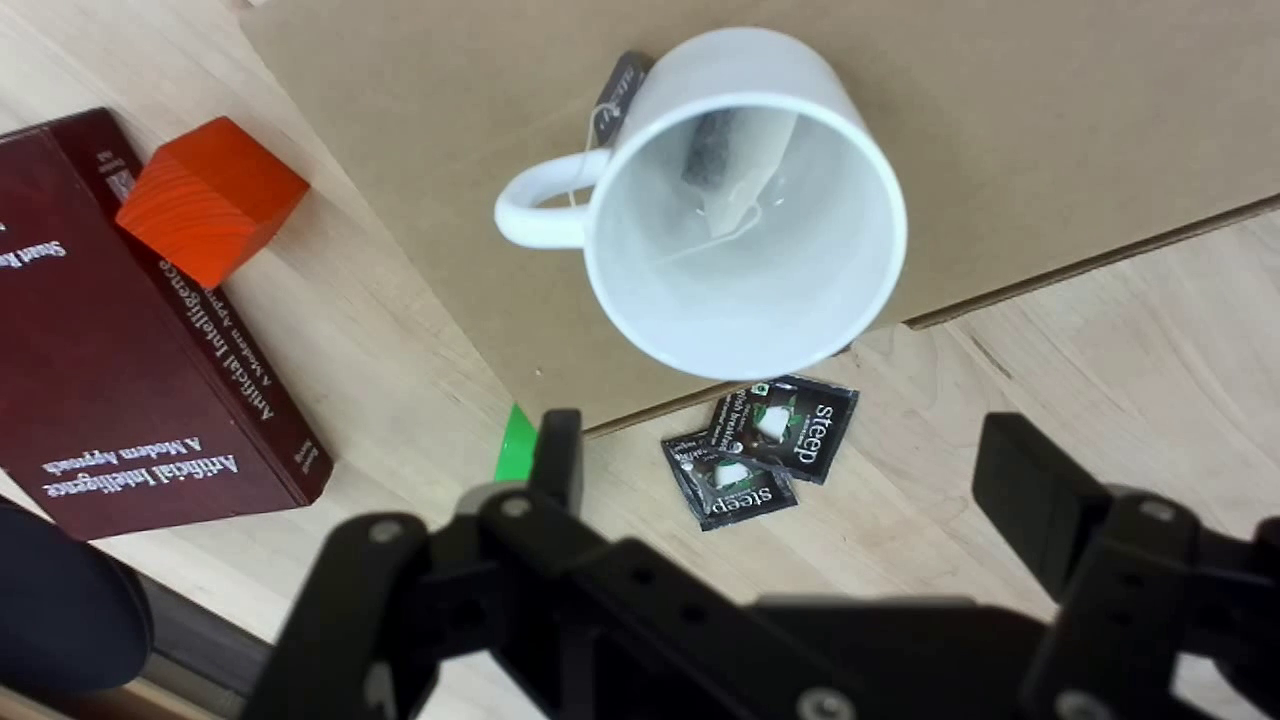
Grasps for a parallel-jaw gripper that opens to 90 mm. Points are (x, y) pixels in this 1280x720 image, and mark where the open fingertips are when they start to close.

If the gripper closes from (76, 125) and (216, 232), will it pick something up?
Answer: No

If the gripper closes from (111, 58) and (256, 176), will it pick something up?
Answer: No

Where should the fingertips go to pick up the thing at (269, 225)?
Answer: [[156, 140], [287, 252]]

